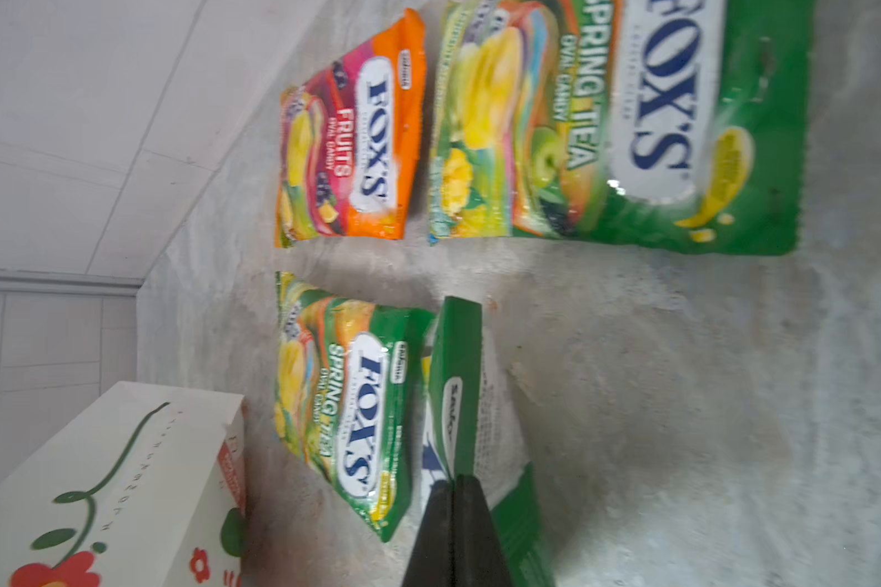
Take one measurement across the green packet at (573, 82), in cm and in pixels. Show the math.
Real size ~ 15.8 cm
Edges: (436, 77), (807, 93)
Size in the image = sqrt((807 - 436)**2 + (93 - 77)**2) = 371 px
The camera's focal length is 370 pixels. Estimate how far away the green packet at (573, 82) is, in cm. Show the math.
Distance = focal length * real size / size in the image = 370 * 15.8 / 371 = 15.8 cm
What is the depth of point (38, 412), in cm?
62.4
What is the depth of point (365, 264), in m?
0.287
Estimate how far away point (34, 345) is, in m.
0.645
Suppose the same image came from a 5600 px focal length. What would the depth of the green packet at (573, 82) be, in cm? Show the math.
Distance = focal length * real size / size in the image = 5600 * 15.8 / 371 = 238.5 cm
